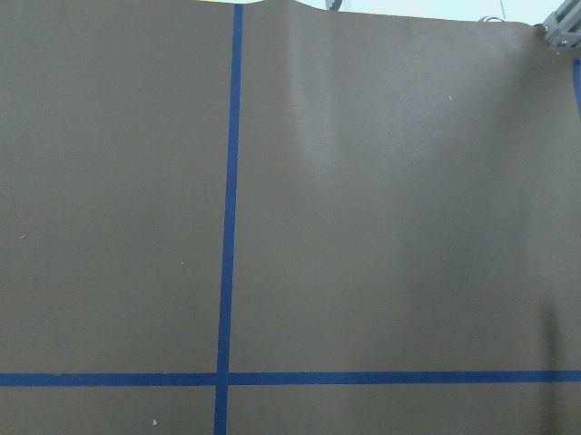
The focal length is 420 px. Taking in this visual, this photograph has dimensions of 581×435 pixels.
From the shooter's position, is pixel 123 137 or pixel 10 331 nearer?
pixel 10 331

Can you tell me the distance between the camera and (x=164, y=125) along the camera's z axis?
425mm

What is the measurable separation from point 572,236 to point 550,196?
47 mm

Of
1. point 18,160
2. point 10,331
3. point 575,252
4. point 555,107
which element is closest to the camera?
point 10,331

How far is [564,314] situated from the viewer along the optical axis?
1.337ft

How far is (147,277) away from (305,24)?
1.075 feet

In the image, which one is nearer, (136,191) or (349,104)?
(136,191)

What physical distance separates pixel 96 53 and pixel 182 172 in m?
0.164

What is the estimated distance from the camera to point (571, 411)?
0.381 m

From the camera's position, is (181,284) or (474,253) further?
(474,253)

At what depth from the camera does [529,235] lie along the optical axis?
1.409 feet

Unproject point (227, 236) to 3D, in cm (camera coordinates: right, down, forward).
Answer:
(-6.0, 1.6, 39.8)

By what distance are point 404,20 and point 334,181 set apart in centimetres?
22.7

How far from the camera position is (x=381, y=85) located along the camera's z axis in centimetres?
46.6

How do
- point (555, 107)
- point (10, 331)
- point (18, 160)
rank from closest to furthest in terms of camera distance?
1. point (10, 331)
2. point (18, 160)
3. point (555, 107)

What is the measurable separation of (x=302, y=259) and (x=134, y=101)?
9.25 inches

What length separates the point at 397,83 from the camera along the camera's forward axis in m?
0.468

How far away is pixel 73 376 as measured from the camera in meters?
0.349

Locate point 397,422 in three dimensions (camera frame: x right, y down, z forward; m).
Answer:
(0.092, 0.176, 0.363)

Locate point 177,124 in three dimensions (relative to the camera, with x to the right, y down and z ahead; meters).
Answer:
(-0.114, -0.096, 0.427)

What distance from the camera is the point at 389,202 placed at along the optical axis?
16.73 inches

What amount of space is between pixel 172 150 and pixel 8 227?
0.162 metres

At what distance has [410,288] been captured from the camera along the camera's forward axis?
40.0 cm
